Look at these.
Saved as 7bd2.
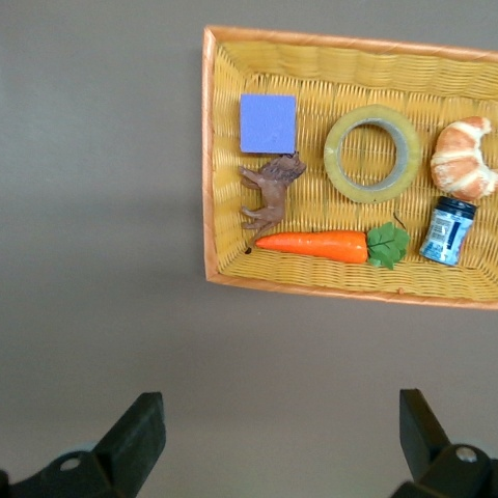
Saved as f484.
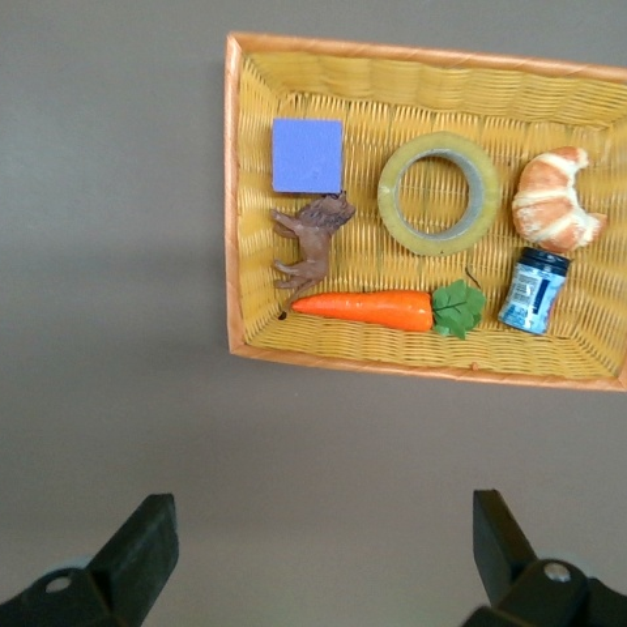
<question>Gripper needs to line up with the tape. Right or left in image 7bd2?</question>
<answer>right</answer>
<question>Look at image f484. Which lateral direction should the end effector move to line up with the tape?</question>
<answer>right</answer>
